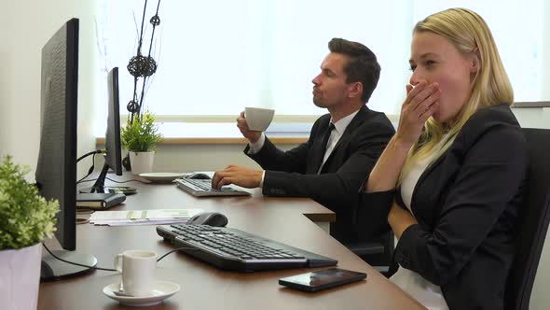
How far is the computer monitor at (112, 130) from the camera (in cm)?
196.2
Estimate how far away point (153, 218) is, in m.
1.568
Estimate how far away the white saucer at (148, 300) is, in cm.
87.0
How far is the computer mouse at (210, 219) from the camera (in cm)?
141.3
